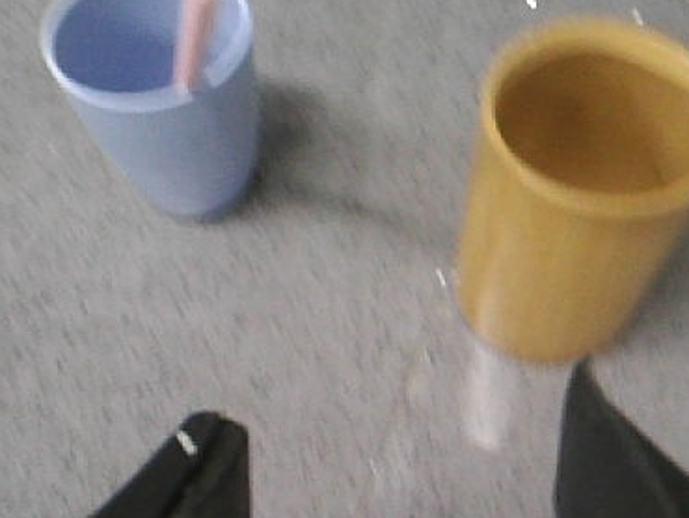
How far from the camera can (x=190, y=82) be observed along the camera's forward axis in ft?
1.10

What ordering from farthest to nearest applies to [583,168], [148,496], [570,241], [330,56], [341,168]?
[330,56]
[341,168]
[583,168]
[570,241]
[148,496]

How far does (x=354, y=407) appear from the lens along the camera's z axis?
38.6 centimetres

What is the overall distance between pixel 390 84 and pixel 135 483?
39.4 centimetres

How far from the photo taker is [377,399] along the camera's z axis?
1.269 feet

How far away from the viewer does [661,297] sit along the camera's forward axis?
405mm

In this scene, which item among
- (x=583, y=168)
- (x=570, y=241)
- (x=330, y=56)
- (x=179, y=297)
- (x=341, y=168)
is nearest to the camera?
(x=570, y=241)

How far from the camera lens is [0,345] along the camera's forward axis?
0.41m

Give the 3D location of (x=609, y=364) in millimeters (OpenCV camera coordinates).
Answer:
(113, 45, 390)

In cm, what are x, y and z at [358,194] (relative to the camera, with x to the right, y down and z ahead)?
(0.7, -3.1, 43.7)

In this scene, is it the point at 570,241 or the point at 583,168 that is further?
the point at 583,168

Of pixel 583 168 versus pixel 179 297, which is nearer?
pixel 583 168

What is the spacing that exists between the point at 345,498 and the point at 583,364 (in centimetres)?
10.9

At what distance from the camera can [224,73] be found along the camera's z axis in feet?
1.12

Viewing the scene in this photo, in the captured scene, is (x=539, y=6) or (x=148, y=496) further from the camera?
(x=539, y=6)

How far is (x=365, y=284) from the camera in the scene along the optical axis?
0.41 meters

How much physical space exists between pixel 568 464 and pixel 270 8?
0.43 metres

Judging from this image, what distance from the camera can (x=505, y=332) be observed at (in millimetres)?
370

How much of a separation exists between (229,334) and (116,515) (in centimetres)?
31.7

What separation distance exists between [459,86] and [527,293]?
16.8cm

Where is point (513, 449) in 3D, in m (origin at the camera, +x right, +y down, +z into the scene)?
(0.069, 0.077, 0.374)

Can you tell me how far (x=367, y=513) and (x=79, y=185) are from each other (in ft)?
0.68

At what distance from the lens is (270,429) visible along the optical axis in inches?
15.07
